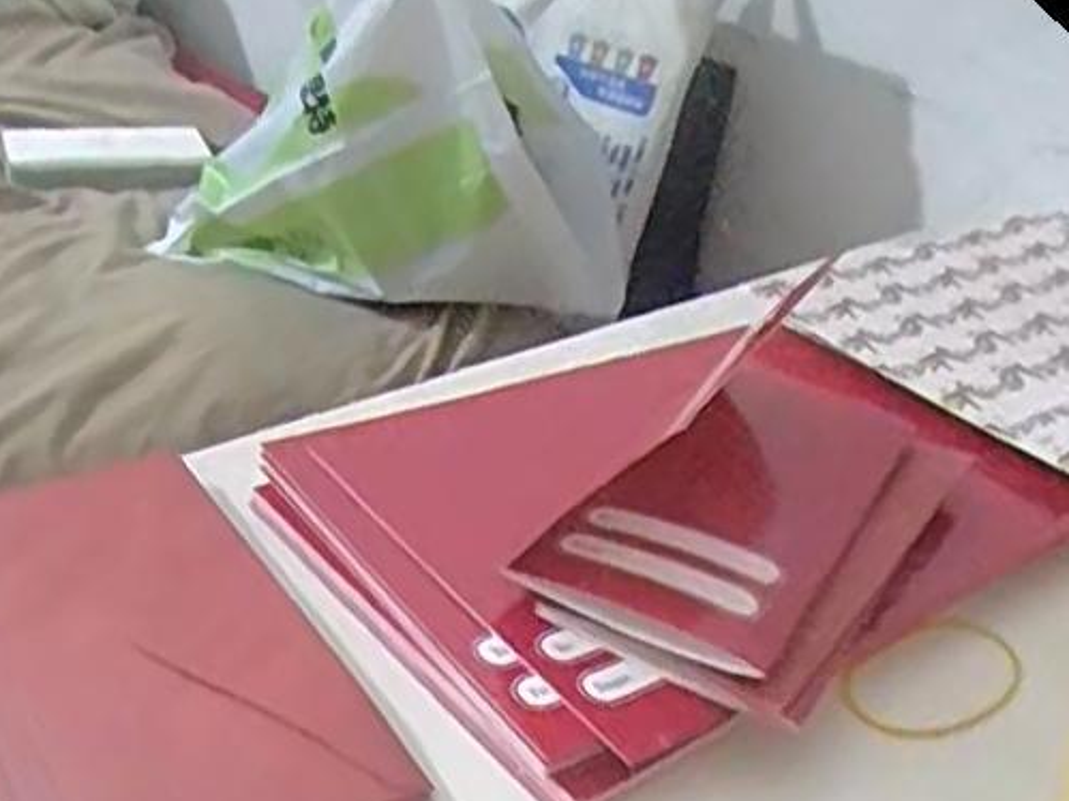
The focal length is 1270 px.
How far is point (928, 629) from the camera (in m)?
0.408
